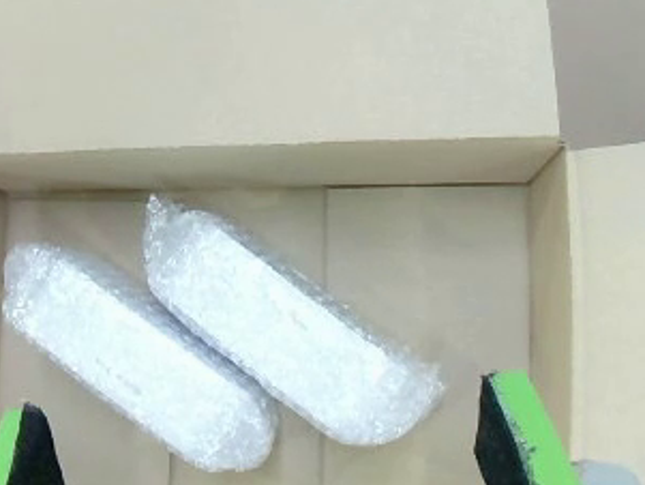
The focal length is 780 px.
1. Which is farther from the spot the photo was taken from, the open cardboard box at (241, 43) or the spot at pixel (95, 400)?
My answer is the spot at pixel (95, 400).
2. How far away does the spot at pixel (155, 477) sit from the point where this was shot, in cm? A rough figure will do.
Roughly 47cm.
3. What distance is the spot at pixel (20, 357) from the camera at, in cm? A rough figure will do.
Maybe 48cm.
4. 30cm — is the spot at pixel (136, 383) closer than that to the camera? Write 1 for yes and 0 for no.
0
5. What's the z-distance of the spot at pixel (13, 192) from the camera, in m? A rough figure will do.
Close to 0.48m.
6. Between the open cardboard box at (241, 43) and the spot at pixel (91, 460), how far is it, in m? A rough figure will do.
Straight line: 0.28m.
